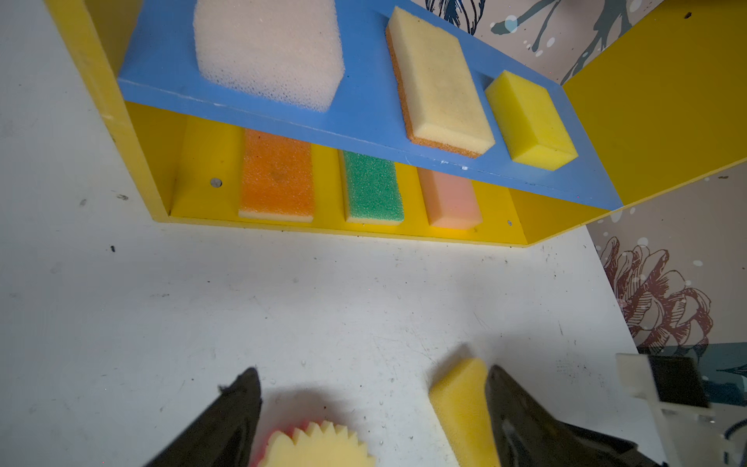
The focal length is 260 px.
**Question:** Should the TCP slide left or right to align with the pale yellow sponge at column 530, row 123?
**Answer:** Right.

**Question:** Should the TCP slide left or right to align with the orange sponge at column 276, row 176?
**Answer:** Left.

**Question:** Should the TCP slide left or right to align with the foam at column 268, row 46?
**Answer:** Left.

**Question:** Quick check: the green sponge at column 369, row 174 or the blue board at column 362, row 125, which is closer to the claw?
**Answer:** The blue board.

**Question:** What distance is the foam at column 268, row 46 from the camera at (inches)? Don't use digits.
**Answer:** Five inches.

**Question:** Along the line the hand is pointing, how far ahead of the fingertips does the orange sponge at column 276, row 176 lie (inches)? Don't use digits.
**Answer:** Eight inches.

